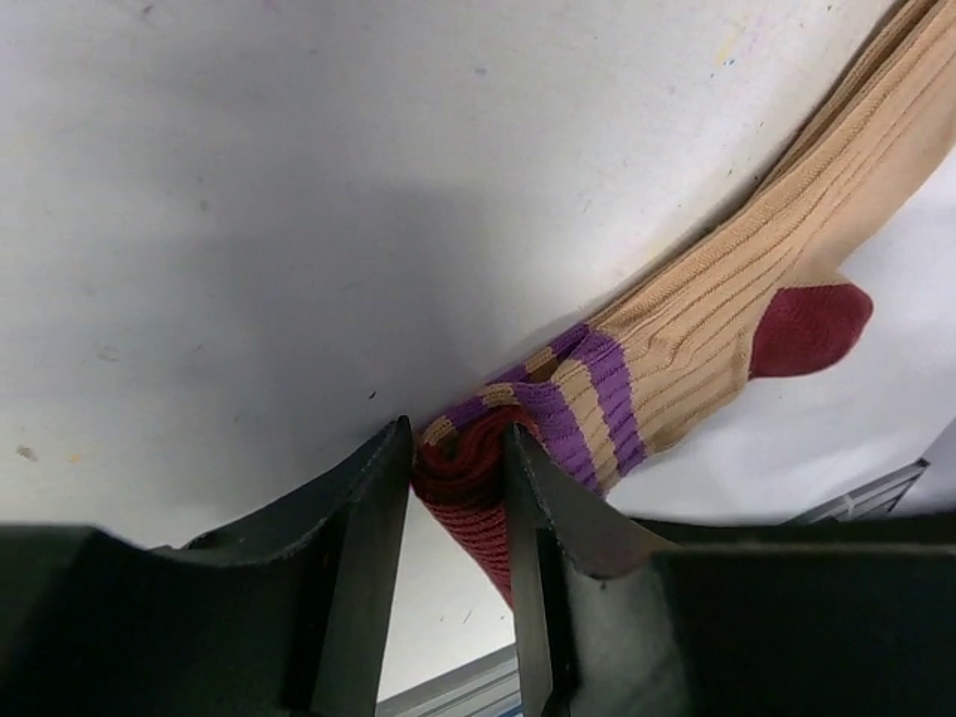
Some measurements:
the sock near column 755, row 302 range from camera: 183 mm
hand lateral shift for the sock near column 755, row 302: Right 93 mm
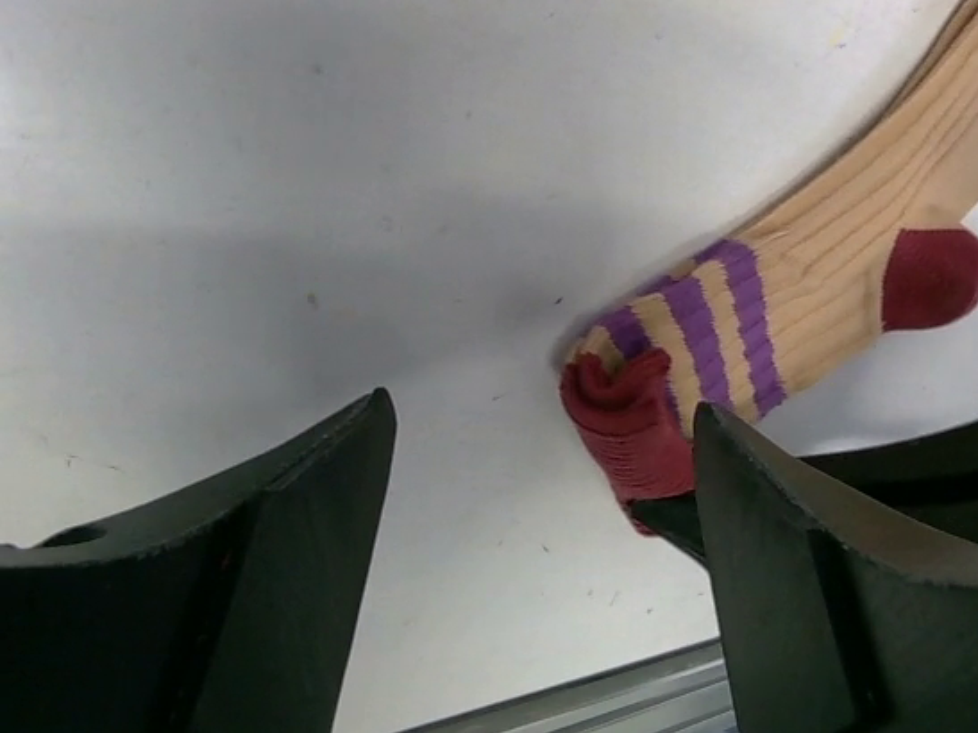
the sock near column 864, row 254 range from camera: 248 mm
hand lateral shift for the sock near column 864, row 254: Right 110 mm
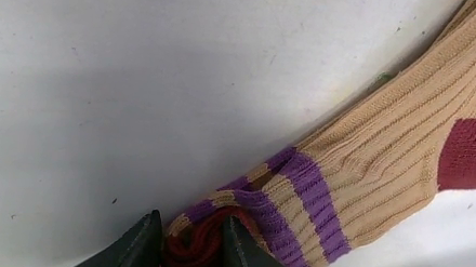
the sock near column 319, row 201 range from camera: 166 mm
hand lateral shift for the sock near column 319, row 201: Right 50 mm
